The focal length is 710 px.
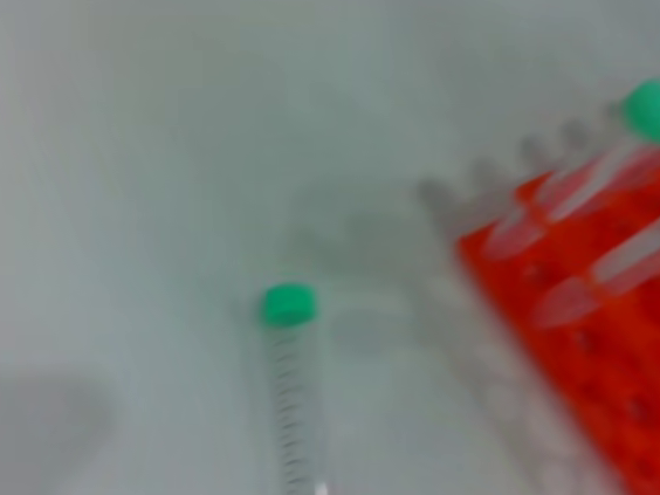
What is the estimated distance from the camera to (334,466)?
0.878 feet

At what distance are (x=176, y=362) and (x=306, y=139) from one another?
0.127m

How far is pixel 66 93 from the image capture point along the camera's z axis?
11.67 inches

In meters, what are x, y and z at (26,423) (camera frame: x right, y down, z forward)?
(-0.100, 0.058, 0.234)

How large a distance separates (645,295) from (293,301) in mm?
146

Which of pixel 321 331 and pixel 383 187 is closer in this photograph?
pixel 321 331

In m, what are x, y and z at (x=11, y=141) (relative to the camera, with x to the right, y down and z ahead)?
(-0.124, -0.042, 0.277)

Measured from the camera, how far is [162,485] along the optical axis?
0.241 meters

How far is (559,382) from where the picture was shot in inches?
12.52

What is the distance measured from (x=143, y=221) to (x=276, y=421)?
0.095m

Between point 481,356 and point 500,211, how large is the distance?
82 millimetres

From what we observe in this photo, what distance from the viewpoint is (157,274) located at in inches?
10.83

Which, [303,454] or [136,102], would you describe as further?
[136,102]

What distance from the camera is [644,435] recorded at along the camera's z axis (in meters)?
0.304

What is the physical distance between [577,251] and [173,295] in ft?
0.530

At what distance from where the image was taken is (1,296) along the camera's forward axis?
0.249m

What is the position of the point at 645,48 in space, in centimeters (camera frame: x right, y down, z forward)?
(20.6, -13.0, 48.1)

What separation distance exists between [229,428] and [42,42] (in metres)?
0.181

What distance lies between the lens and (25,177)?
27.3cm

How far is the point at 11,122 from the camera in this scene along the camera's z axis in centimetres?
28.1

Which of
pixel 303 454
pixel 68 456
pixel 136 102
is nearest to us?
pixel 68 456

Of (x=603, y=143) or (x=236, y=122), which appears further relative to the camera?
(x=236, y=122)

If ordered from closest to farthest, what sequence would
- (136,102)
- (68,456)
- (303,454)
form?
(68,456), (303,454), (136,102)
